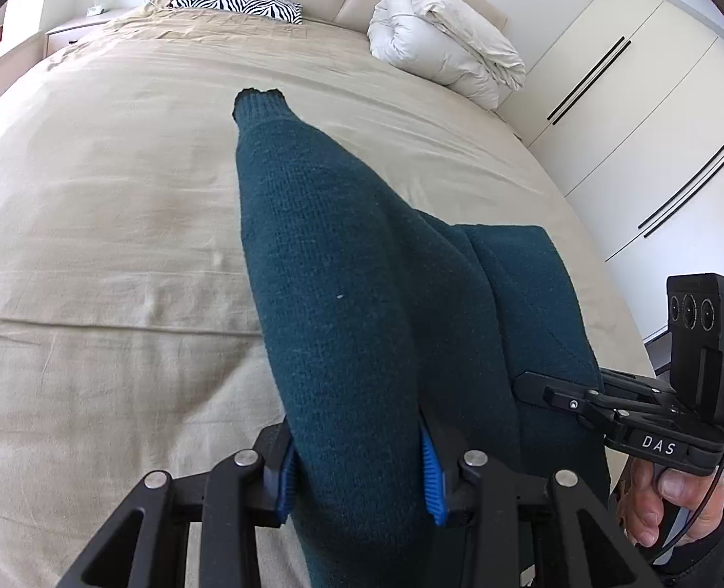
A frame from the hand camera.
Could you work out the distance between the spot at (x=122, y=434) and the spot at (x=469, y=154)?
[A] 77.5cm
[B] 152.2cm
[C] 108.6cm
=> A
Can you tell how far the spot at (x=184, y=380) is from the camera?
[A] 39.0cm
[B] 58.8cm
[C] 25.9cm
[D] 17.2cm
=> D
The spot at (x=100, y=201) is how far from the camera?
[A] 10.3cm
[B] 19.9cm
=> B
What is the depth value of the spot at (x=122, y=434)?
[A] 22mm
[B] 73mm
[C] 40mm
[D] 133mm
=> D
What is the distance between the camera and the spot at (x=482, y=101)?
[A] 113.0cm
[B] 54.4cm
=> A
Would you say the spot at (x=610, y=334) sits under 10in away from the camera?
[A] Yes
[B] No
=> B
